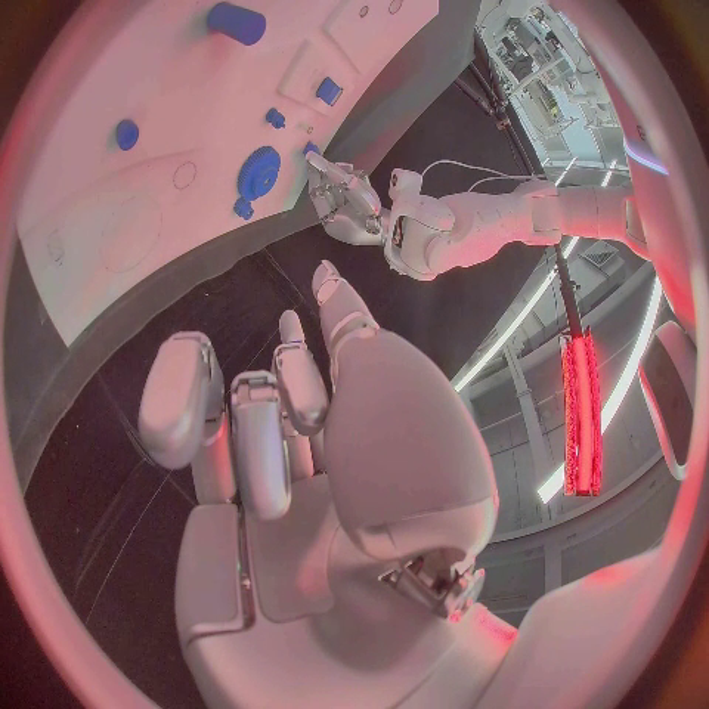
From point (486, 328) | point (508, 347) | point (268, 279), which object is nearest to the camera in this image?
point (268, 279)

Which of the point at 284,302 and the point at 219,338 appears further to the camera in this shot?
the point at 284,302

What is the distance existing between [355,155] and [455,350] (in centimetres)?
114.3

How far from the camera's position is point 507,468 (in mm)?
2124

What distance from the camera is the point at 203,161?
0.119 meters

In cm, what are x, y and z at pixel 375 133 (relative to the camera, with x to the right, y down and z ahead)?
(7.0, -43.3, 37.0)

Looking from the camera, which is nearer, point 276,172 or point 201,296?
point 276,172

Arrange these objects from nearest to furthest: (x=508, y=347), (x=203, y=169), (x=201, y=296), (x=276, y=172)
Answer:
(x=203, y=169) < (x=276, y=172) < (x=201, y=296) < (x=508, y=347)

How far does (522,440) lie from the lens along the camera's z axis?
207.3 centimetres

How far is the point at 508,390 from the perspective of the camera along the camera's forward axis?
233.8 cm

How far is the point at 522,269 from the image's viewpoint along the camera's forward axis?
1.002m

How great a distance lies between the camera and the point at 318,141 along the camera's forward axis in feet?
0.802

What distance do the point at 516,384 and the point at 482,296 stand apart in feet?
5.948

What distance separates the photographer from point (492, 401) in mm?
2491

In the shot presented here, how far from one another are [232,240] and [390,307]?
0.951 meters

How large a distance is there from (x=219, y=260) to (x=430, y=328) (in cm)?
114.4

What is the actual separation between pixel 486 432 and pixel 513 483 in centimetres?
74.2

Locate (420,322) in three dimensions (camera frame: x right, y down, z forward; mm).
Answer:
(438, -153, 1148)

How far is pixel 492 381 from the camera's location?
2555mm

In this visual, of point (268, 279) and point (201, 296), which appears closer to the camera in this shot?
point (201, 296)

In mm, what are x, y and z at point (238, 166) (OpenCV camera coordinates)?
(-120, -167, 163)

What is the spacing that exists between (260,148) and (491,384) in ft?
11.011

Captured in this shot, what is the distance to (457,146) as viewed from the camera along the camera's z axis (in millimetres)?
579
